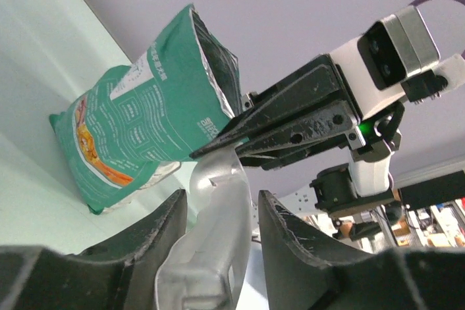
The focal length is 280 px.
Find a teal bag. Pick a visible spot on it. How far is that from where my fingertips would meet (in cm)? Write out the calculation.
Where the fingertips would meet: at (222, 192), depth ≈ 14.9 cm
Teal bag: at (160, 104), depth ≈ 36.3 cm
Ahead = object depth - fingertip depth = 36.3 - 14.9 = 21.4 cm
Right of the fingertips ≈ -8.3 cm
Down from the fingertips ≈ -8.7 cm
Distance = √(ahead² + right² + down²) = √(21.4² + (-8.3)² + (-8.7)²) = 24.5 cm
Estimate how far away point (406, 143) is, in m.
0.829
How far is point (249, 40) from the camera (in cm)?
77.4
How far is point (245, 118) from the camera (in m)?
0.227
